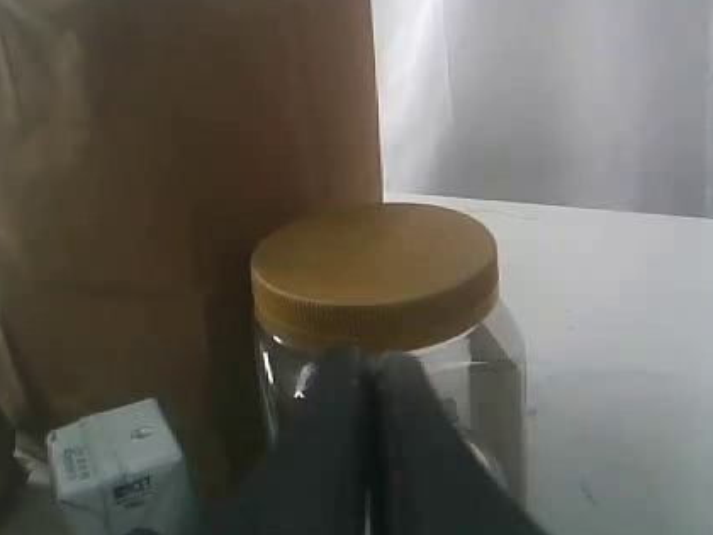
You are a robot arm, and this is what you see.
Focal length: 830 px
Going 40 cm along the direction the fingers point: short of the jar located at (x=376, y=274) still? True or false?
Answer:
False
sideways move needed to align with the jar located at (x=376, y=274)? Use a full sentence.
Answer:
Laterally, the jar located at (x=376, y=274) lies away from the gripper tips by 0.4 cm to the right.
